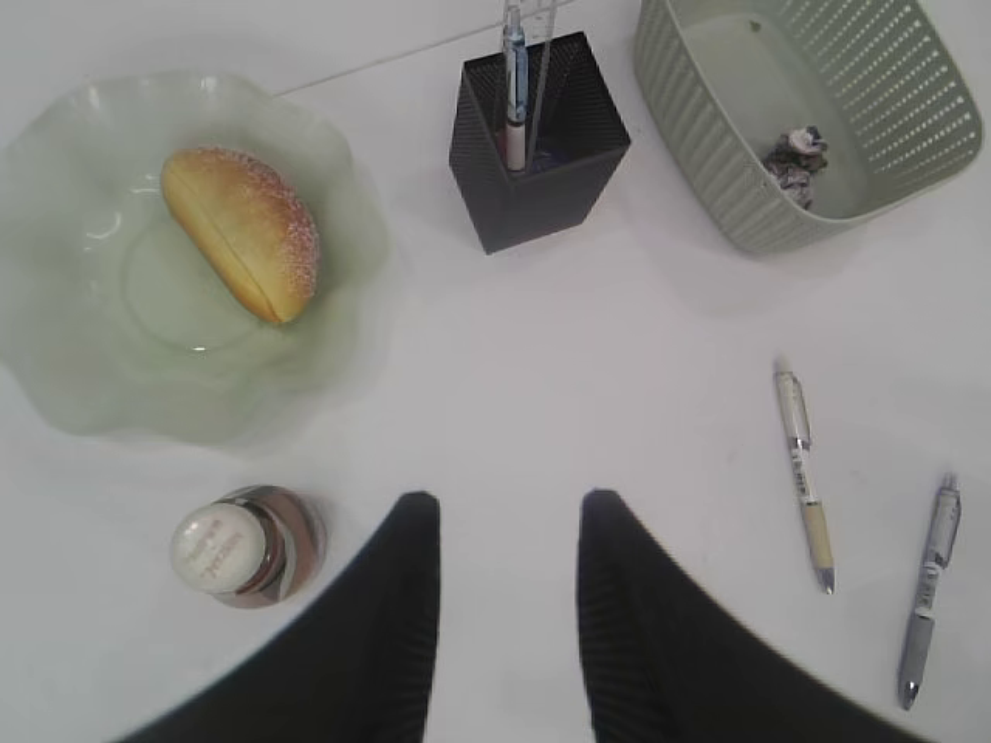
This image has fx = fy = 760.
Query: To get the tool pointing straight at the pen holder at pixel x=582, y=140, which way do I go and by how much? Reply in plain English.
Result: 4.7 centimeters right and 2.3 centimeters up, roughly.
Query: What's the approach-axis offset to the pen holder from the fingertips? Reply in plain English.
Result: 37.4 centimeters forward.
